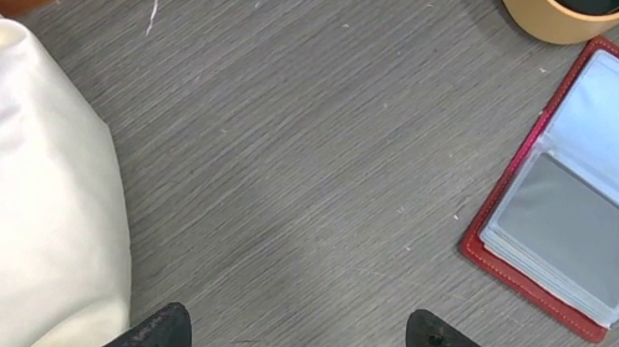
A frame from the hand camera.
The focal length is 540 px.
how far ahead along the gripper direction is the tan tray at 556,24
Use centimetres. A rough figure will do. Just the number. 20
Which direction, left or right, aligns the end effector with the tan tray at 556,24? right
